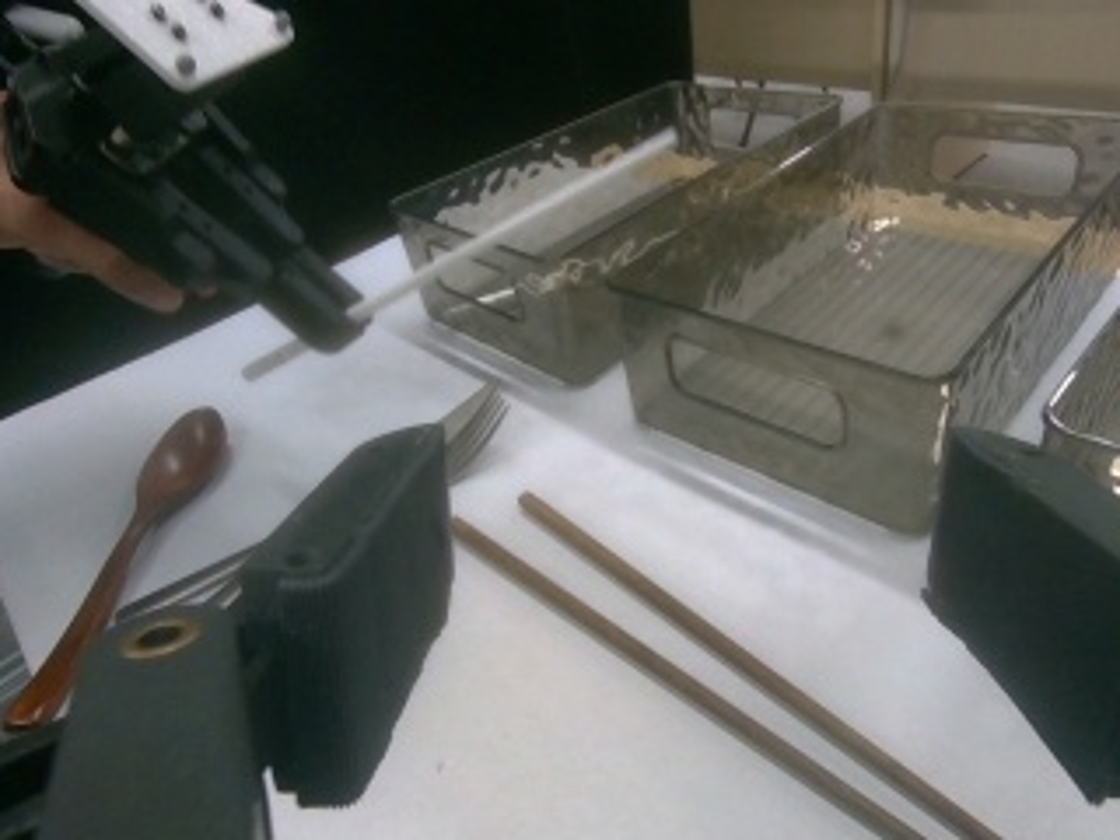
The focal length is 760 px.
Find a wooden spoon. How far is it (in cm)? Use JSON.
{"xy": [187, 456], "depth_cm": 38.7}
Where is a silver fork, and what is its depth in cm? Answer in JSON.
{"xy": [470, 425], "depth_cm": 38.6}
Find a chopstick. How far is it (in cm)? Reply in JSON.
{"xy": [568, 603], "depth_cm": 29.3}
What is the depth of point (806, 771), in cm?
22.9
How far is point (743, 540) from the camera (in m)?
0.305
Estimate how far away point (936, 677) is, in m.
0.247
